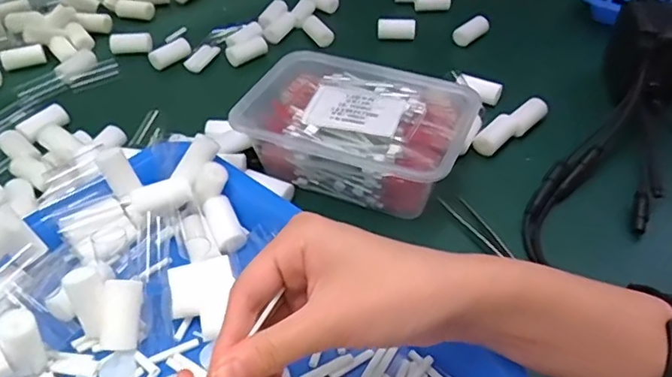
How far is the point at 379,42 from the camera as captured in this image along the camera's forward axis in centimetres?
63.2

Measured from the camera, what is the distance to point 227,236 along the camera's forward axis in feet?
1.321

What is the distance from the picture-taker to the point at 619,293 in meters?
0.277

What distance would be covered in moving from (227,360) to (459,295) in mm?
105

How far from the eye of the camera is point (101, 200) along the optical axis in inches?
15.91

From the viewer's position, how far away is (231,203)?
41.6 cm

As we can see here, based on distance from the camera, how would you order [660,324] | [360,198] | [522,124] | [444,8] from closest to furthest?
1. [660,324]
2. [360,198]
3. [522,124]
4. [444,8]

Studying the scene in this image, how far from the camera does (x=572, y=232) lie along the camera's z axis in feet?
1.459

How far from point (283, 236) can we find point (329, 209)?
0.630ft

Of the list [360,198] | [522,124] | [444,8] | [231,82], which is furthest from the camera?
[444,8]

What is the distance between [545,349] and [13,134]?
1.507ft

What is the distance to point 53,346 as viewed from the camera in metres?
0.342

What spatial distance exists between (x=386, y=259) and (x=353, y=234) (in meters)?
0.020

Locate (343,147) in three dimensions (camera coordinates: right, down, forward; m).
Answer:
(0.005, -0.030, 0.404)

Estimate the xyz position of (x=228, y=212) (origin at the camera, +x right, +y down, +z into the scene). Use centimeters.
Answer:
(-7.9, 1.8, 41.1)

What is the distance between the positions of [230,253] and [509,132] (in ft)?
0.860

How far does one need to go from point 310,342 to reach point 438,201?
0.220 meters

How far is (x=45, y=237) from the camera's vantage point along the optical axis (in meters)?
0.380

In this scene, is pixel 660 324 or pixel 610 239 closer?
pixel 660 324

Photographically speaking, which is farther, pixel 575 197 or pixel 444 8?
pixel 444 8

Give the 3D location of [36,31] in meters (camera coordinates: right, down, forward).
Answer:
(-0.322, -0.169, 0.600)

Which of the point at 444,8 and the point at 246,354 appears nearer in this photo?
the point at 246,354

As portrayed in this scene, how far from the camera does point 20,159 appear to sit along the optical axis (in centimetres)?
46.8
